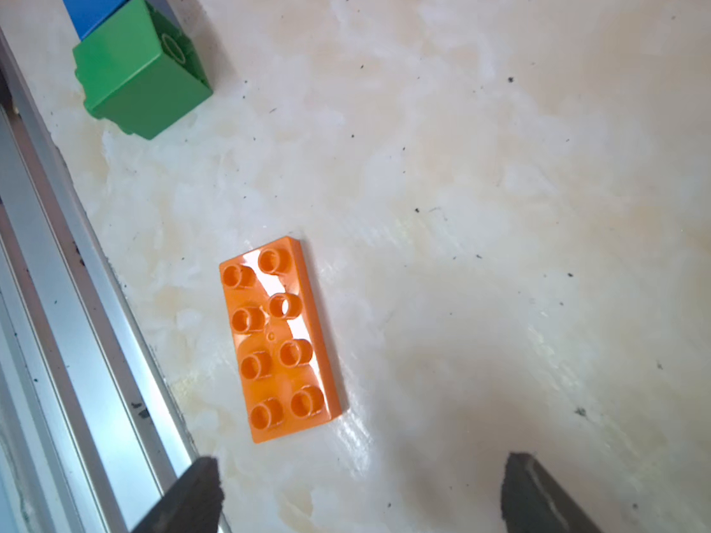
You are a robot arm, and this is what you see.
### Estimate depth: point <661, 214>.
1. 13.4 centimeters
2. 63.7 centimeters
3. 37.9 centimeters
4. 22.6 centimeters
1

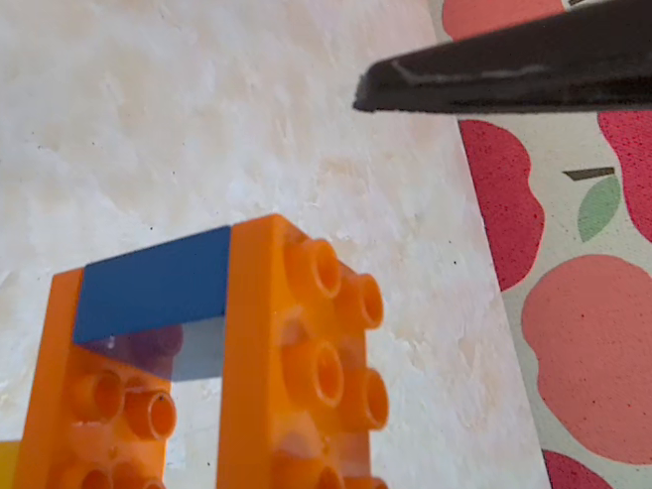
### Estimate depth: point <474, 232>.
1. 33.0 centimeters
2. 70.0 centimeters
2

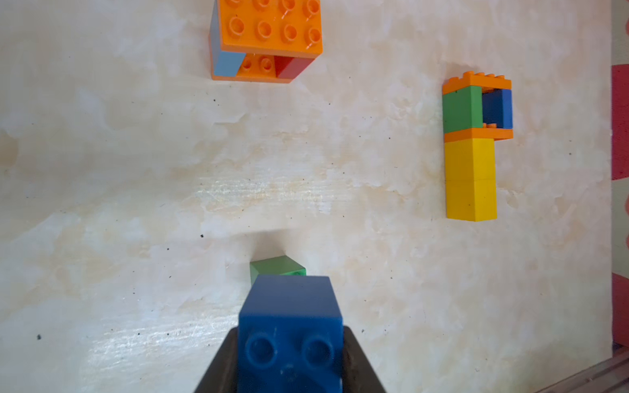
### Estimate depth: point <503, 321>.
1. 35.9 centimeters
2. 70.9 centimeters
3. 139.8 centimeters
1

